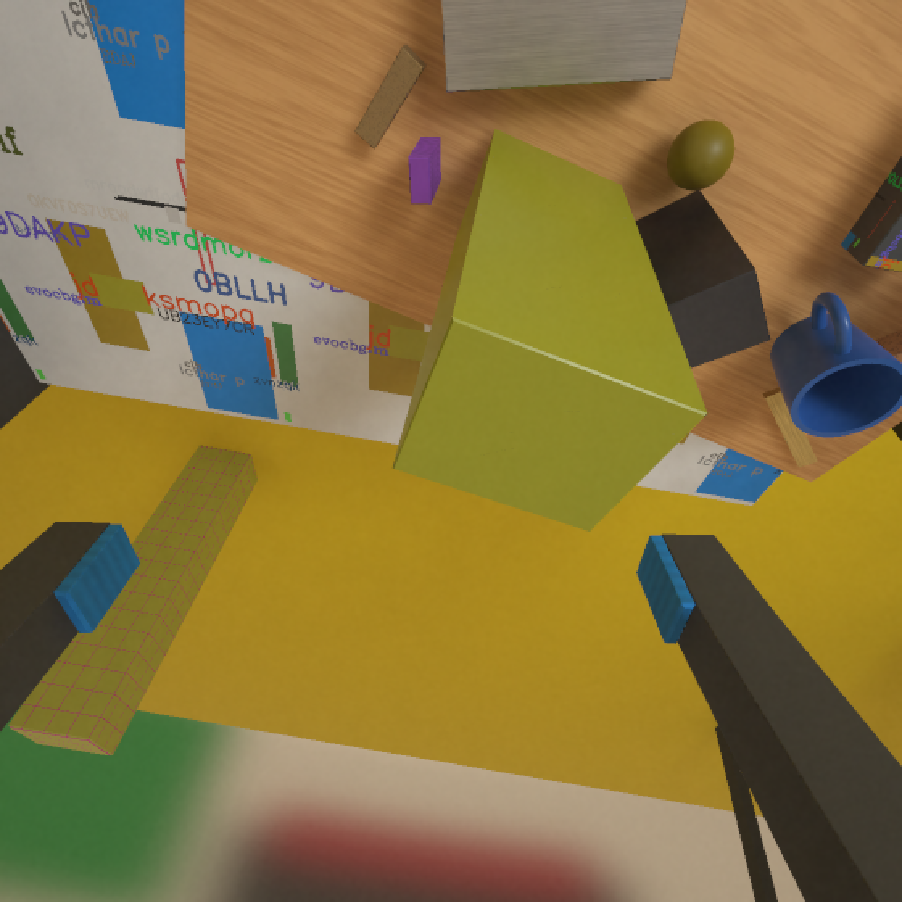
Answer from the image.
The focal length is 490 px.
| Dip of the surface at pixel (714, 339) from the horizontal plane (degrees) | 0 |
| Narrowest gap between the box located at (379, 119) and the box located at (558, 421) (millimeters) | 57 |
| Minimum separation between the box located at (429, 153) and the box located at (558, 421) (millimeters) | 25 |
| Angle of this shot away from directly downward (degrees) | 46 |
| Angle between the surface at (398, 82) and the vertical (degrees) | 90 |
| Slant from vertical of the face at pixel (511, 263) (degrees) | 0 |
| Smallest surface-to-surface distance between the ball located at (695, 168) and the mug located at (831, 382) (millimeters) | 120 |
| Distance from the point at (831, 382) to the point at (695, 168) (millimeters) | 238 |
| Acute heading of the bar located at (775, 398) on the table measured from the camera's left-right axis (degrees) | 51 |
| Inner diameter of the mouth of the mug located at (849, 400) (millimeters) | 67 |
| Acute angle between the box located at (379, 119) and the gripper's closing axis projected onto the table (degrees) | 53 |
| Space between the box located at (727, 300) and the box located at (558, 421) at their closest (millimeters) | 19 |
